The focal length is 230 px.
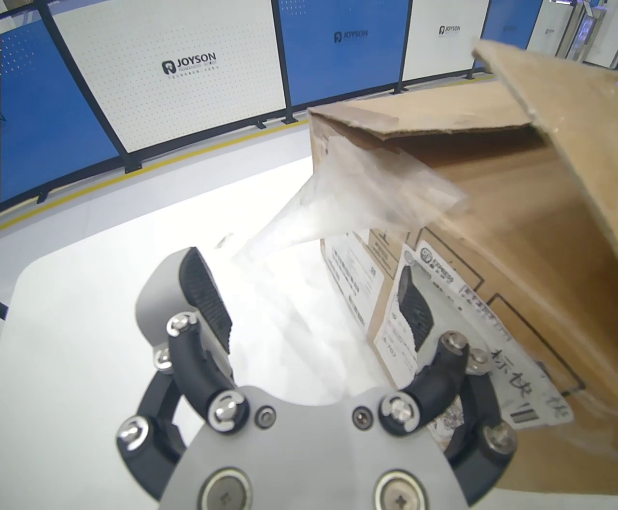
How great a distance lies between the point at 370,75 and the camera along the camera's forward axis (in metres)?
2.329

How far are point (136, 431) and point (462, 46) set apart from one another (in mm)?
4085

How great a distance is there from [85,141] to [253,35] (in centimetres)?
148.8

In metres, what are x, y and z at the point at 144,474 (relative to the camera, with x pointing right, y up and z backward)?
(-0.045, -0.058, -0.055)

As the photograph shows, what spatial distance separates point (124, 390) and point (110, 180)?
7.162 feet

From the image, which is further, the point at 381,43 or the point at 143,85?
the point at 381,43

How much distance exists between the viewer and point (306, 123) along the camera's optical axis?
218.4cm

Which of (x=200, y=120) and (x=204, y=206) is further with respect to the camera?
(x=200, y=120)

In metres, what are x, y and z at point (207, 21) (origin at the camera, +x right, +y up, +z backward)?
(-0.770, 1.636, -1.501)

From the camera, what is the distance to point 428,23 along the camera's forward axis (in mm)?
2224

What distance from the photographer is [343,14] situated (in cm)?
184.3

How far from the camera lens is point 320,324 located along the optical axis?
236mm

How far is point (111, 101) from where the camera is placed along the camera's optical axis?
1524 mm

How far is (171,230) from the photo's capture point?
34.3 cm

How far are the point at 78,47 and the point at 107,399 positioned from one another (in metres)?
2.217

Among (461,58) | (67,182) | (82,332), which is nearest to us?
(82,332)

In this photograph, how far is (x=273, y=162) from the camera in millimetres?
1720

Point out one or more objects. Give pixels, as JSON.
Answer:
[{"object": "box", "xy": [483, 203]}, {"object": "clear plastic strip", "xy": [367, 193]}]
